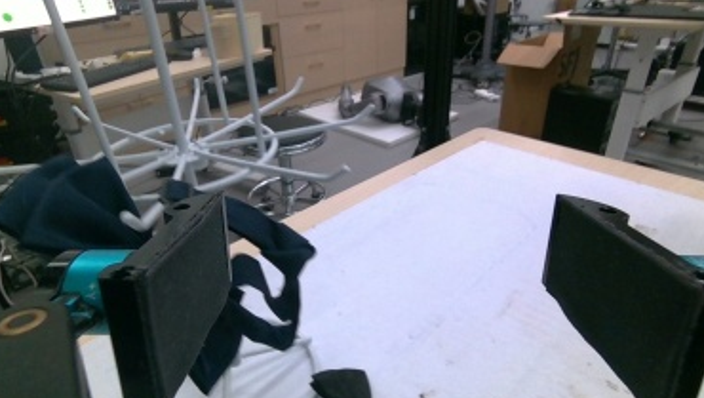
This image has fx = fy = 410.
Input: State how much farther from the camera the surface at [507, 12] is than the surface at [562, 124]. (in meters)
Output: 1.43 m
Input: Does the surface at [23, 115] or the surface at [128, 351] sit farther from the camera?
Output: the surface at [23, 115]
Input: Of the surface at [381, 39] and the surface at [316, 313], which sits deeper in the scene?
Output: the surface at [381, 39]
Input: How far into the scene is the surface at [118, 14], counting from the camera? (in meters)
Output: 1.53 m
Input: Next, the distance between the surface at [316, 313] and the surface at [507, 12]. (in meters)
Output: 3.88 m
Input: Tell me how far it is between the surface at [562, 124] and the surface at [128, 351]. (in meters)
Output: 2.40 m
